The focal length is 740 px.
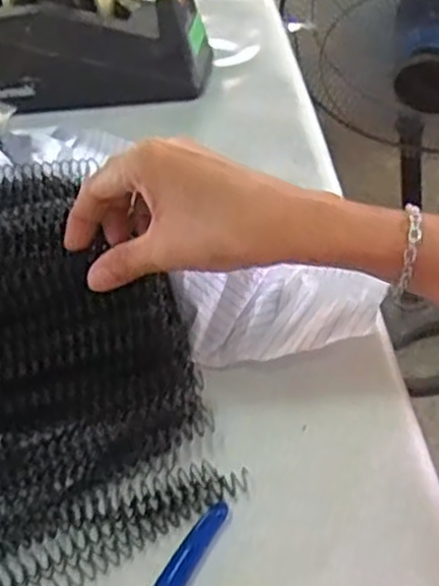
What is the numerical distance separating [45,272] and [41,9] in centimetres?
29.9

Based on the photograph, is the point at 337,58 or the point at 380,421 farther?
the point at 337,58

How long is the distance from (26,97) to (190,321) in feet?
1.064

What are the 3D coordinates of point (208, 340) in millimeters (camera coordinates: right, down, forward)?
(-5, 29, 453)

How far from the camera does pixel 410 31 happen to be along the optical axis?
0.889 meters

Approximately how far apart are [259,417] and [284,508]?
0.059 metres

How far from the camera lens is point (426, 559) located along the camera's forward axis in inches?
13.48

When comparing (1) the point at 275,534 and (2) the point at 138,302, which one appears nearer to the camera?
(1) the point at 275,534

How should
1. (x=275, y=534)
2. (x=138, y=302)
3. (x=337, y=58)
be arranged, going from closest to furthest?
1. (x=275, y=534)
2. (x=138, y=302)
3. (x=337, y=58)

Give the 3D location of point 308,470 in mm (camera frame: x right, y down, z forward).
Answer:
(48, 94, 388)

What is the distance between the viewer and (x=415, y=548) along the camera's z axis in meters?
0.347

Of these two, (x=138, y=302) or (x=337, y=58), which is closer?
(x=138, y=302)

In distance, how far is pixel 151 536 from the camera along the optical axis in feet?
1.235

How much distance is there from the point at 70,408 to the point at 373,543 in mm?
171

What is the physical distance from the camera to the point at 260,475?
392 mm

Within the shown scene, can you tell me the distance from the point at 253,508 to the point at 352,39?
28.06 inches

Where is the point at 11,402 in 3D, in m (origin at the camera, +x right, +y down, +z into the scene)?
(-0.106, 0.057, 0.403)

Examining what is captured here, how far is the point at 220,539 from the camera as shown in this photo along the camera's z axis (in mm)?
373

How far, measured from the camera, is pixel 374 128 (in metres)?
1.076

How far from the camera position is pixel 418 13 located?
0.859 meters

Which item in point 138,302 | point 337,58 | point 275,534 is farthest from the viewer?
point 337,58

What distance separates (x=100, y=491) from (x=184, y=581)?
6.4cm

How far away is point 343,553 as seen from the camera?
13.87 inches
